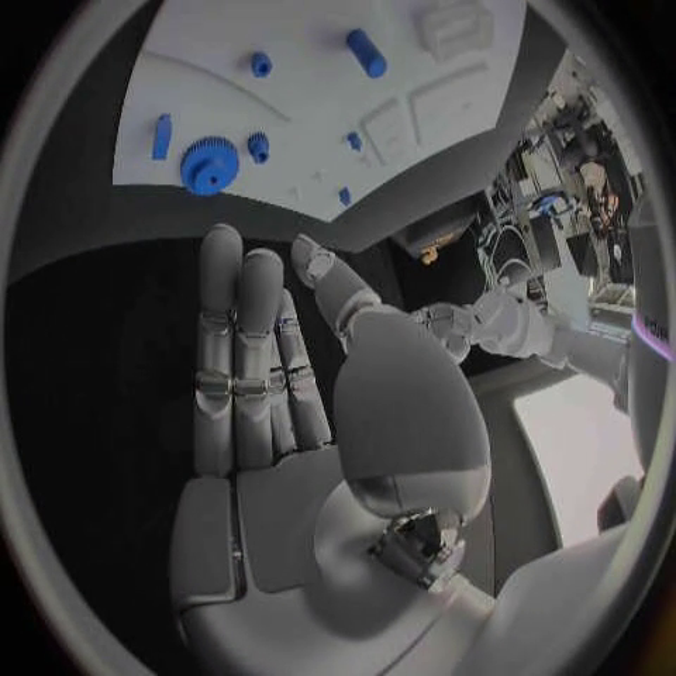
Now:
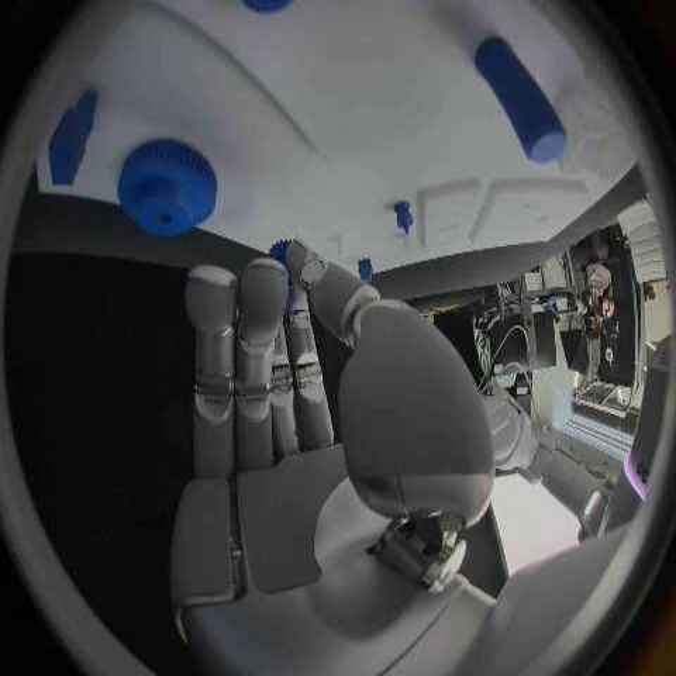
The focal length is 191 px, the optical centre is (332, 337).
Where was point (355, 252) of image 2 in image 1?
[333, 184]
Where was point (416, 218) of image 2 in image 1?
[364, 140]
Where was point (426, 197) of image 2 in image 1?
[365, 123]
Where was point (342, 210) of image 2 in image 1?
[314, 152]
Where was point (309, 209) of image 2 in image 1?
[292, 157]
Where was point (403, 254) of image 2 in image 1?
[371, 175]
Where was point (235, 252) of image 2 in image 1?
[247, 209]
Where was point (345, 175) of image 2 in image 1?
[309, 128]
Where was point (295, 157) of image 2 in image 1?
[278, 127]
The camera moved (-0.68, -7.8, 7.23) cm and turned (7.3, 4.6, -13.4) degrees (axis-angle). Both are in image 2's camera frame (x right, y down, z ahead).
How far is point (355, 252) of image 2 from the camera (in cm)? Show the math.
In image 1: (333, 184)
Lens distortion: too large to triangulate
Depth by eye ≈ 23.0 cm
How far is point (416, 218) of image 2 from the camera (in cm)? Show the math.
In image 1: (364, 140)
Lens distortion: too large to triangulate
Depth by eye ≈ 16.1 cm
